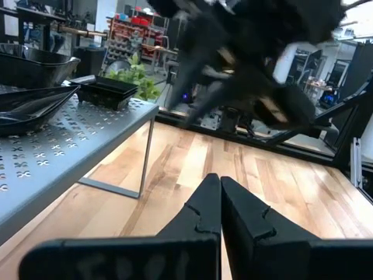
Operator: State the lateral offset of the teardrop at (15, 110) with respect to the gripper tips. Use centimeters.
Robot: The left/right gap between the gripper fingers and the teardrop at (15, 110) measures 15.4 cm left.
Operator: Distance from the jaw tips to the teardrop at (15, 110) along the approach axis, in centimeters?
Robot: In the pointing direction, the distance still to close between the jaws and the teardrop at (15, 110) is 9.3 cm.
